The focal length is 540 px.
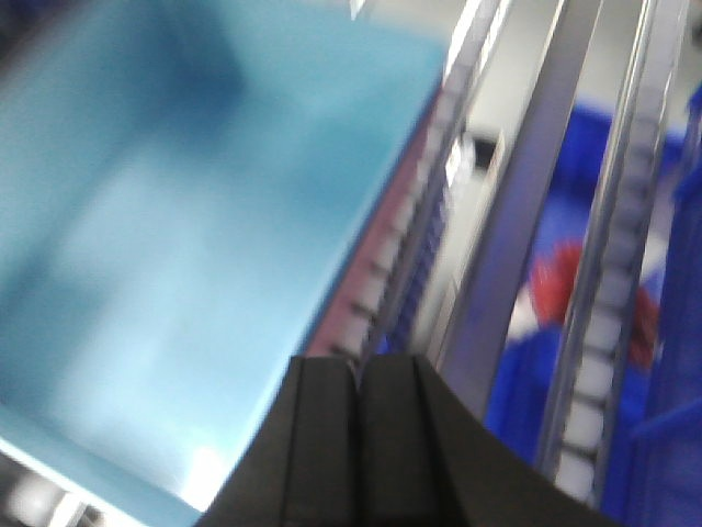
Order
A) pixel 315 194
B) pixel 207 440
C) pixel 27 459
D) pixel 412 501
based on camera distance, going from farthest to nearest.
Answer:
1. pixel 315 194
2. pixel 207 440
3. pixel 27 459
4. pixel 412 501

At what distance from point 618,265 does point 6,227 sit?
0.442m

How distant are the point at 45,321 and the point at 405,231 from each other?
0.886 ft

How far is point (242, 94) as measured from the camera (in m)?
0.455

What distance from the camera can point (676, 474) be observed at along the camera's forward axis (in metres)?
0.292

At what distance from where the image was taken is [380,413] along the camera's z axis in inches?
3.73

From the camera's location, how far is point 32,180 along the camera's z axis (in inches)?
14.42

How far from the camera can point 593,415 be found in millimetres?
372

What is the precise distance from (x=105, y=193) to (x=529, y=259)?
1.057 ft

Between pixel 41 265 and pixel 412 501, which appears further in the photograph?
pixel 41 265

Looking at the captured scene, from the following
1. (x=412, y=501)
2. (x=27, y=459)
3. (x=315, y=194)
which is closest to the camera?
(x=412, y=501)

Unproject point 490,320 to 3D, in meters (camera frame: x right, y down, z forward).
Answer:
(0.098, 0.052, 0.380)

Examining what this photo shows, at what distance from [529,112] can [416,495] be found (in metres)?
0.445

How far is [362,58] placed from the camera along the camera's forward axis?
1.245 ft

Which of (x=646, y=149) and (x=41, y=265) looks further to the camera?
(x=646, y=149)

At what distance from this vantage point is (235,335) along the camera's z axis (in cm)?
36.5

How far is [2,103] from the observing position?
332mm

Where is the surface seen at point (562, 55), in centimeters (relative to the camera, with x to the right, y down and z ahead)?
(19.4, -17.5, 50.1)

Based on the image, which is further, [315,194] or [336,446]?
[315,194]

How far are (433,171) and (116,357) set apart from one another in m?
0.291

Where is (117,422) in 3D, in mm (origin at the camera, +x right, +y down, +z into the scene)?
(-146, 111, 342)

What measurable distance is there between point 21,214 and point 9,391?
116 millimetres

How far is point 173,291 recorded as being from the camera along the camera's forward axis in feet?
1.246
